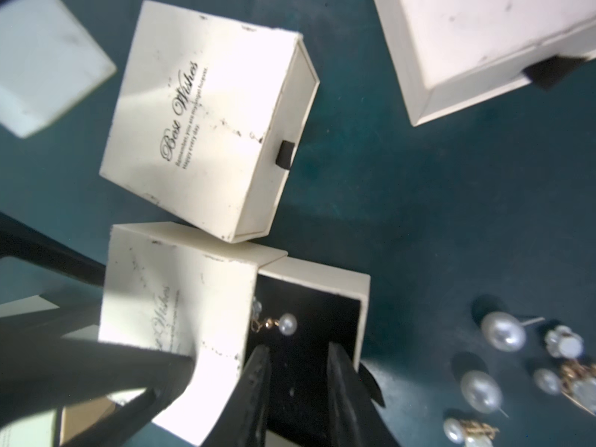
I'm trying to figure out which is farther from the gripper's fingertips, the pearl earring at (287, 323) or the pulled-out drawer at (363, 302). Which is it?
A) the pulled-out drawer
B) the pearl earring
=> A
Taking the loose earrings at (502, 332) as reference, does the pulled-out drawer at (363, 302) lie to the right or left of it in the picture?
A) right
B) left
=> B
